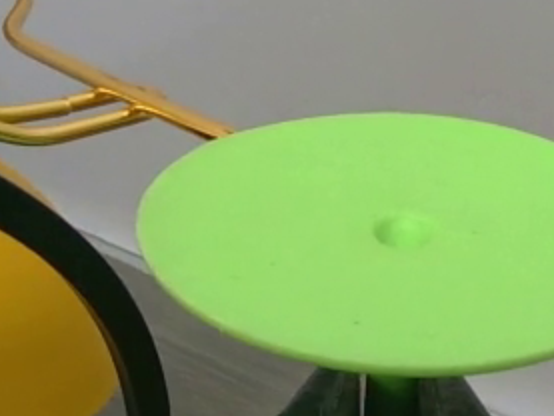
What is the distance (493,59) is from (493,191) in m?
0.271

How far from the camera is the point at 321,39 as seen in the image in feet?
1.398

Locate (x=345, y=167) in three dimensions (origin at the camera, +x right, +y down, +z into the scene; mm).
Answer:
(11, -6, 120)

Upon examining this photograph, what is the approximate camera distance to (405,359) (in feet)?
0.278

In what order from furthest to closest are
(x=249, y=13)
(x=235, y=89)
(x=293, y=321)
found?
(x=235, y=89) → (x=249, y=13) → (x=293, y=321)

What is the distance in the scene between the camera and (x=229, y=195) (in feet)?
0.381

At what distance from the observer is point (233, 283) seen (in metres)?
0.097

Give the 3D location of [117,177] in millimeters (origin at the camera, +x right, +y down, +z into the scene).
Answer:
(-113, -21, 594)

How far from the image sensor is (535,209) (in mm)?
107

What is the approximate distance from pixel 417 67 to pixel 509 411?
7.91 inches

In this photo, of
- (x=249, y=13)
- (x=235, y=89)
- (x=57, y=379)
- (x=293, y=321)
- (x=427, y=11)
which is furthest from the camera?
(x=235, y=89)

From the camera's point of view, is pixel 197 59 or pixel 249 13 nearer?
pixel 249 13

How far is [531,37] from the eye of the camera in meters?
0.348

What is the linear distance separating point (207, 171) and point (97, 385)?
0.200m

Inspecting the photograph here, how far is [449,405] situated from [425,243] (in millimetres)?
24

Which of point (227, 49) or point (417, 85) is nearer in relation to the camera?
point (417, 85)

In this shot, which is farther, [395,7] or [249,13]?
[249,13]

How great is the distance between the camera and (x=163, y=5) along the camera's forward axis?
1.617 feet

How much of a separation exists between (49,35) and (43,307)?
1.117 feet

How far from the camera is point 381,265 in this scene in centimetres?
9.8

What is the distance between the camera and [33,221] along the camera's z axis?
0.179 m

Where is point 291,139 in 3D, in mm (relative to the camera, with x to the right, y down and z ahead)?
(3, -11, 130)

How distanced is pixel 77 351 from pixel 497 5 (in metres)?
0.231
